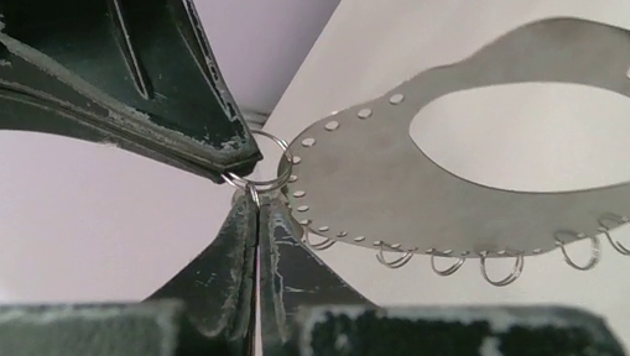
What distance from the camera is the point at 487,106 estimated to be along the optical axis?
1.743 ft

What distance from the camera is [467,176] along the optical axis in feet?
1.781

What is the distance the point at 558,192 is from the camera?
438 mm

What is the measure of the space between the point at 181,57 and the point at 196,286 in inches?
4.13

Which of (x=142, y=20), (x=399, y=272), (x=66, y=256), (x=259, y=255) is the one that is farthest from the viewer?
(x=66, y=256)

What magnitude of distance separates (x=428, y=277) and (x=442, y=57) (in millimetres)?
241

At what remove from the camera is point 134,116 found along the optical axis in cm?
15.1

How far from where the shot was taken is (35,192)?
0.828m

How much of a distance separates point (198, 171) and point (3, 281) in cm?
73.1

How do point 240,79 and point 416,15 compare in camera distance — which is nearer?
point 416,15

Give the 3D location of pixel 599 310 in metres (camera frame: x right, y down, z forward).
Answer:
(0.202, 0.094, 0.404)

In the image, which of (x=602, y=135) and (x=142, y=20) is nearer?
(x=142, y=20)

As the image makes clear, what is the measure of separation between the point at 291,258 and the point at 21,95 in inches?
4.50

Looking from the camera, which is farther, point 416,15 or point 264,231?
point 416,15

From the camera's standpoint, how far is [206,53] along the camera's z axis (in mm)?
167

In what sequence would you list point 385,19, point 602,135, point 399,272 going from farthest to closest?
point 385,19
point 399,272
point 602,135

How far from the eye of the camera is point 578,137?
0.438m

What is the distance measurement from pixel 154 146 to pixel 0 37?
0.180 feet

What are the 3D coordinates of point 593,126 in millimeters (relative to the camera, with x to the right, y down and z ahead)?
(214, -40, 428)

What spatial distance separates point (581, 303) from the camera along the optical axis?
0.417m

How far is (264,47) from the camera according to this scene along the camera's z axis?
989mm

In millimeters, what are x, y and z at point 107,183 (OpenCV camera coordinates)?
(-362, 10, 898)

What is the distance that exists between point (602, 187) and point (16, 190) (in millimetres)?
798
